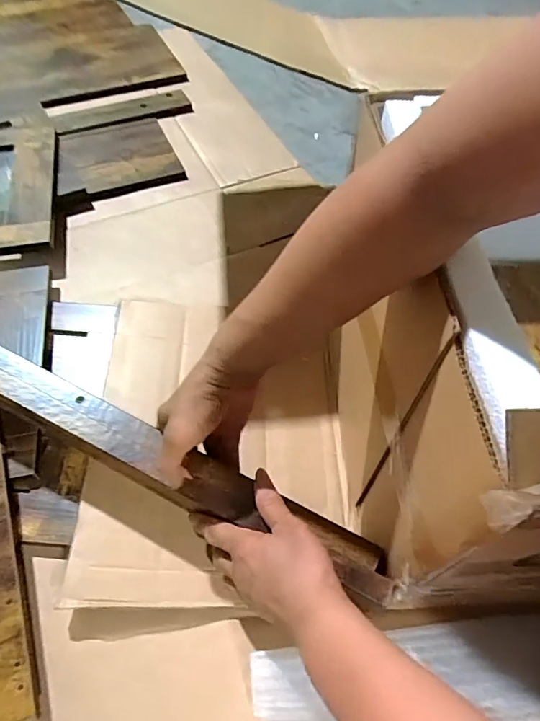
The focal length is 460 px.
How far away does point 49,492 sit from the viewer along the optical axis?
464 millimetres

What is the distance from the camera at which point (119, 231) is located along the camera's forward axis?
28.28 inches

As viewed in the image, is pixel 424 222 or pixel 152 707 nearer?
pixel 424 222

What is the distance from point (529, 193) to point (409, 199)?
0.054 metres

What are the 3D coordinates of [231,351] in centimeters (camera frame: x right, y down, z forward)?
(-2.8, -0.7, 33.4)

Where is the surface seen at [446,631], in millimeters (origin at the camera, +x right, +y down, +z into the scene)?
(152, 232, 394)

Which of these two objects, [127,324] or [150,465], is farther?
[127,324]

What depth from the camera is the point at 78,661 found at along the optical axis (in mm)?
398

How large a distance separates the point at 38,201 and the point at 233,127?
422 millimetres

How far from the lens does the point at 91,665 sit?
0.397 m

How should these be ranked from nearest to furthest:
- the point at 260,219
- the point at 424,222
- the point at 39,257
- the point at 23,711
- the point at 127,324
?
the point at 424,222, the point at 23,711, the point at 127,324, the point at 39,257, the point at 260,219

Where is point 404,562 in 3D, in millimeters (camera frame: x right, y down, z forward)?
(96, 145, 330)

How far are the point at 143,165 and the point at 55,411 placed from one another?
0.534 m

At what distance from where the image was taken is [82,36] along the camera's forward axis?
1.130 metres

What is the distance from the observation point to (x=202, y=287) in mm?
640

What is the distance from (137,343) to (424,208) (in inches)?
16.15

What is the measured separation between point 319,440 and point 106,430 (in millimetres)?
229

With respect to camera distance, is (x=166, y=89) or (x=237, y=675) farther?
(x=166, y=89)

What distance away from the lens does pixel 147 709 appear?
0.385m

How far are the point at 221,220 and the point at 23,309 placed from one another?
1.051 ft

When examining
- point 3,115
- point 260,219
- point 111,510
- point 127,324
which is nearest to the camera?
point 111,510

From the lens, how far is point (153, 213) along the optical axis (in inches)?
29.38

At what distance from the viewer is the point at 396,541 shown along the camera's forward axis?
347mm
